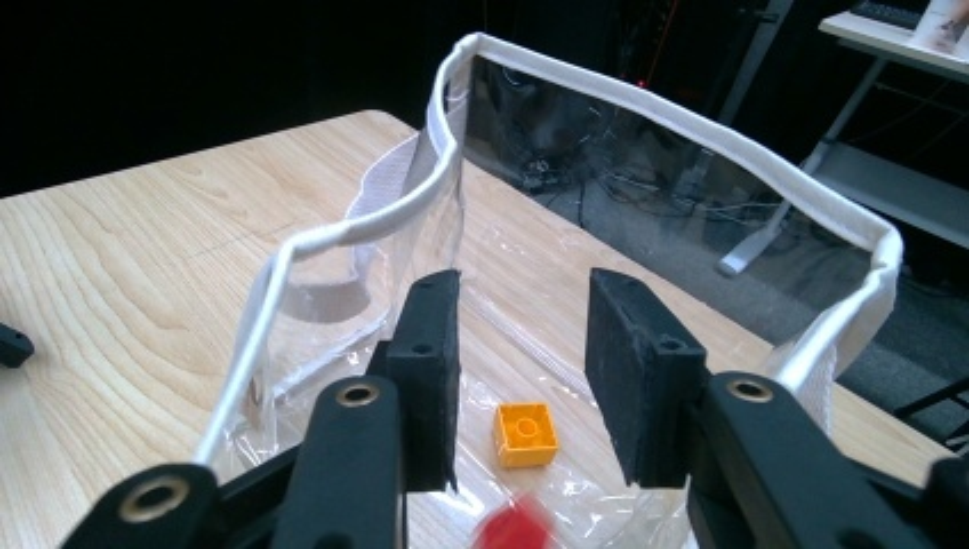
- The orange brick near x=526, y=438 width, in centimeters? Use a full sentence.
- To fit around the orange brick near x=526, y=438, the fingers should spread 3.6 centimeters.
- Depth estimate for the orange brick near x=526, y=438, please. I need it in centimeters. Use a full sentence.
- Seen from the camera, the orange brick near x=526, y=438 lies at a depth of 28.8 centimeters.
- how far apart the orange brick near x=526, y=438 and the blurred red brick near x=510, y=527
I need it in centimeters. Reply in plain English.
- Straight-line distance, the orange brick near x=526, y=438 to the blurred red brick near x=510, y=527: 4.8 centimeters.
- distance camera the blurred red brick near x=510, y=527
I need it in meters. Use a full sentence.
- Looking through the camera, the blurred red brick near x=510, y=527 is about 0.265 meters away.
